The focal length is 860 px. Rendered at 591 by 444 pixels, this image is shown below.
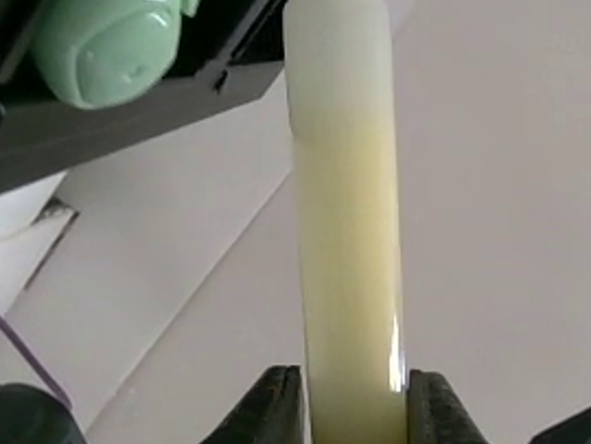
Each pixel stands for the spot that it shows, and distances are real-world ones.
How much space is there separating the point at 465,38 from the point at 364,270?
66.2cm

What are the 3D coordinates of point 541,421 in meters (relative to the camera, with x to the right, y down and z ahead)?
(0.232, 0.188, 0.778)

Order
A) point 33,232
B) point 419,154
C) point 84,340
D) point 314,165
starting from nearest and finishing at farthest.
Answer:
1. point 314,165
2. point 33,232
3. point 419,154
4. point 84,340

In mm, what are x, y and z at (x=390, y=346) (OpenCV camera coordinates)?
(14, 18, 120)

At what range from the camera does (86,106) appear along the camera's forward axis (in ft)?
0.296

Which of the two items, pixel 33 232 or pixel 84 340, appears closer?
pixel 33 232

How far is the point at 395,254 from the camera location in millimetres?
120

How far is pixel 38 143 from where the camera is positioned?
0.095 meters

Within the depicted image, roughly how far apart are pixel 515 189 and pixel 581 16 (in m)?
0.156

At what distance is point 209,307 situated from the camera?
0.833 metres

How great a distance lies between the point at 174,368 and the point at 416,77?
14.41 inches

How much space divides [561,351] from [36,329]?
0.496 m

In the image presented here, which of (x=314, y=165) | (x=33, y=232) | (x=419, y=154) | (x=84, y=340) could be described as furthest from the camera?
(x=84, y=340)

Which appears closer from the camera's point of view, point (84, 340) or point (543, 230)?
point (543, 230)

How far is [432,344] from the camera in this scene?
79.2 cm

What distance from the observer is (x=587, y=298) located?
2.463ft

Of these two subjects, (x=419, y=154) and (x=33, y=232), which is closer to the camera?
(x=33, y=232)

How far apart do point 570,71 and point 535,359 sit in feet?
0.860

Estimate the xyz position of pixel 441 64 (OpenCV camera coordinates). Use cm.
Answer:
(12.8, -13.7, 75.1)

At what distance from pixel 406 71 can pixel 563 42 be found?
5.42 inches

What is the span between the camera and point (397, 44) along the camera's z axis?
2.480 feet

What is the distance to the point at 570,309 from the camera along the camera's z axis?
756 mm

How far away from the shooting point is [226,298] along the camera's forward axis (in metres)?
0.829
